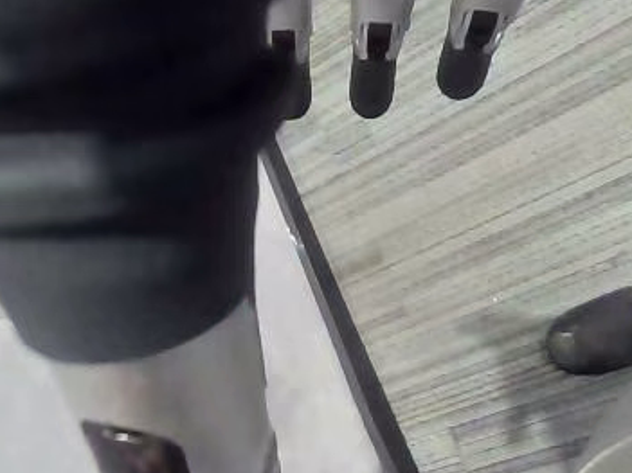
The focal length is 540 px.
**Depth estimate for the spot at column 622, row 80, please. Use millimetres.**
Approx. 593 millimetres.

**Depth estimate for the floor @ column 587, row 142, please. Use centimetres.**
Approx. 60.2 centimetres.

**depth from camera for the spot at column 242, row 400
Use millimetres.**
Approx. 71 millimetres.

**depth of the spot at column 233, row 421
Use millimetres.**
Approx. 70 millimetres.

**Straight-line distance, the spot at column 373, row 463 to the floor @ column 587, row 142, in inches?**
Approx. 17.1 inches.

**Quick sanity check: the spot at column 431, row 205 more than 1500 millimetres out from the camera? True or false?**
False.

